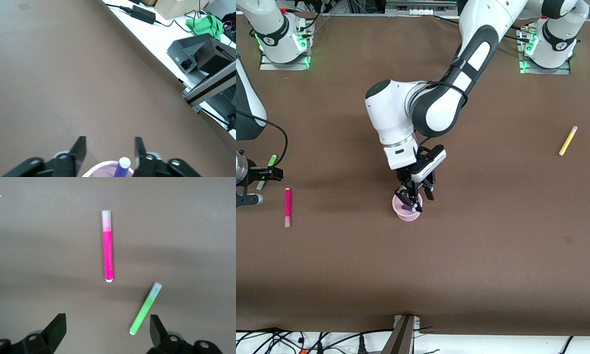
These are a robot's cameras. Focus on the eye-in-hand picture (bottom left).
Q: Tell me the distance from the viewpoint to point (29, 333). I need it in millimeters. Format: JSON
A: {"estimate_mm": 330}
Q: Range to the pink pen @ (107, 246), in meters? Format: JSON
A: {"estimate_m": 0.260}
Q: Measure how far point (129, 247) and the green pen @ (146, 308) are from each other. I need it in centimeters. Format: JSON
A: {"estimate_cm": 13.2}
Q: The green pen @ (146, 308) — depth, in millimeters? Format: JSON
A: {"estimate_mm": 299}
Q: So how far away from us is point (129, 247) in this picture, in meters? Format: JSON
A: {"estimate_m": 0.271}
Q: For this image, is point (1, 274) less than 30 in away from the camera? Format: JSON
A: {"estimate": true}
